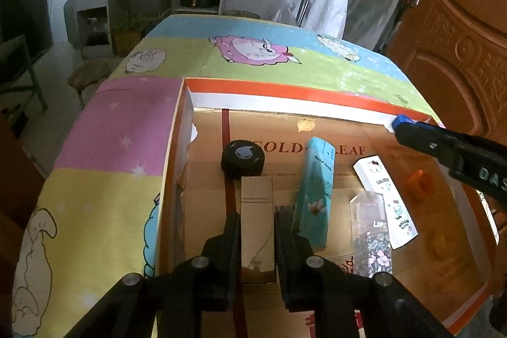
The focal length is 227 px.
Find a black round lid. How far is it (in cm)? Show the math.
Location: (242, 159)
Opposite edges: (221, 159), (265, 159)
Size in pixels = 265 - 221 = 44 px
Physical size ≈ 3.0 cm
Distance = focal length · physical size / size in pixels = 227 · 3.0 / 44 = 15.5 cm
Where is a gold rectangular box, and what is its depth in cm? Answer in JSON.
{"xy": [257, 226], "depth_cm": 11.4}
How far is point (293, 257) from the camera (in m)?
0.082
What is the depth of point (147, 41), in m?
0.280
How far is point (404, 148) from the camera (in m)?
0.222
